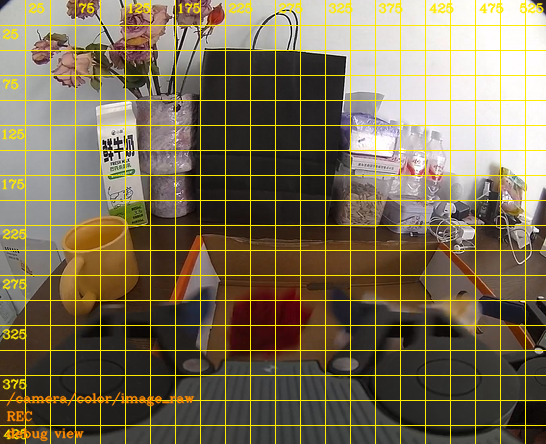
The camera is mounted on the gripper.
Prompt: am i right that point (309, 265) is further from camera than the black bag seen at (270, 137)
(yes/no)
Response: No

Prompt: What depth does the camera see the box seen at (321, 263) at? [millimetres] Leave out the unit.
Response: 310

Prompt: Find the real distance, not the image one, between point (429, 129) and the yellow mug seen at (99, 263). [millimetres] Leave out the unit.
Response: 725

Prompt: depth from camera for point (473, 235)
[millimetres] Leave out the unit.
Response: 480

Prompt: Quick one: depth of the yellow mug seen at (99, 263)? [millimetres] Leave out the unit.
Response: 238

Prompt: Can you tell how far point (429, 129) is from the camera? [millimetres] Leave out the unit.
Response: 525

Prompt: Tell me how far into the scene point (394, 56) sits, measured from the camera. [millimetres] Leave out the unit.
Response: 446

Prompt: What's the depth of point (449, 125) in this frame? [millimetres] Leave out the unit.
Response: 518

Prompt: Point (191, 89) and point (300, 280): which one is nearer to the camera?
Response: point (300, 280)

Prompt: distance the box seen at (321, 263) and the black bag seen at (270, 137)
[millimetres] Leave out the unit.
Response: 245

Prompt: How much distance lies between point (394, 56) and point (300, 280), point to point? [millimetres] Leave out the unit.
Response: 546

